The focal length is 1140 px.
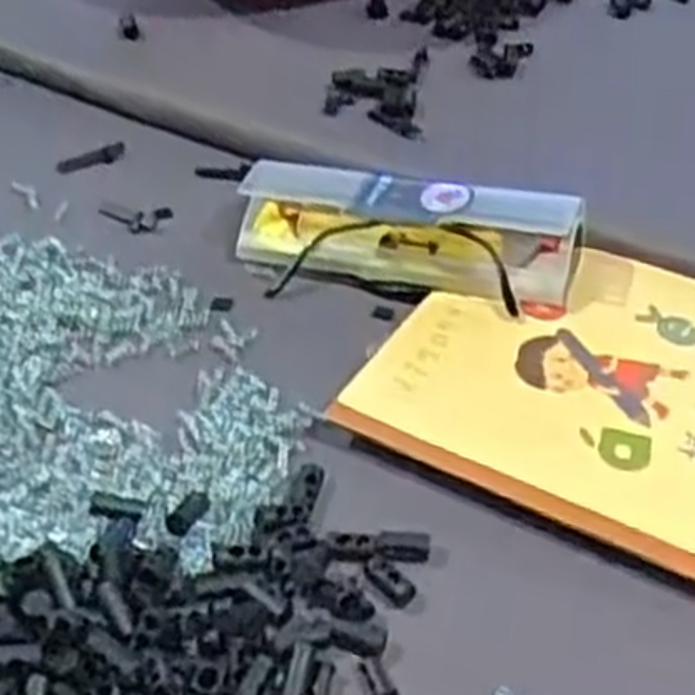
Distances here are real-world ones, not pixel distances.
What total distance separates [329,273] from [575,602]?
0.19 m

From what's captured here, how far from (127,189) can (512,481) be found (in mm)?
266

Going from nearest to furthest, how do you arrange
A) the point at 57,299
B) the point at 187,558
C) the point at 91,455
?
the point at 187,558, the point at 91,455, the point at 57,299

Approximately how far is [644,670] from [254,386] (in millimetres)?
183

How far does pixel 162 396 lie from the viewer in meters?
0.47

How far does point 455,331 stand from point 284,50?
0.27 meters

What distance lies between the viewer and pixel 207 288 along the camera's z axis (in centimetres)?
52.0

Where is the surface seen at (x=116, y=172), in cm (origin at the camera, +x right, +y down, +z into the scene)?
(-11.9, -9.0, 58.6)

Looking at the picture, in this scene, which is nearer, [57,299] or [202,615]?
[202,615]

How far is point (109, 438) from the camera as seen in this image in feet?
1.48

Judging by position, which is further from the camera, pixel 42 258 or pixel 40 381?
pixel 42 258

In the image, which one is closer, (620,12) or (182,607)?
(182,607)

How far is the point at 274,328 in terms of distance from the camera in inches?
19.57

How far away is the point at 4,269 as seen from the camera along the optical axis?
20.80 inches

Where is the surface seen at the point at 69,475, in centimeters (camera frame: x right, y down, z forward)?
(-10.4, 4.8, 43.7)

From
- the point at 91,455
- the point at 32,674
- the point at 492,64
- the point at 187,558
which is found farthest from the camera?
the point at 492,64

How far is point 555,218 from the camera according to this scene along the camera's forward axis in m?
0.49

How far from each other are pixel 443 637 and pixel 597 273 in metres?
0.19

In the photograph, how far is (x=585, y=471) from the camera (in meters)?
0.42

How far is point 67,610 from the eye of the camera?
0.37 metres

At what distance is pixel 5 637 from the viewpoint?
36.5 centimetres

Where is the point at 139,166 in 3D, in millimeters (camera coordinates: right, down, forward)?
(-108, -94, 592)

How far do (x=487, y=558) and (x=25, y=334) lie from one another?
8.74 inches
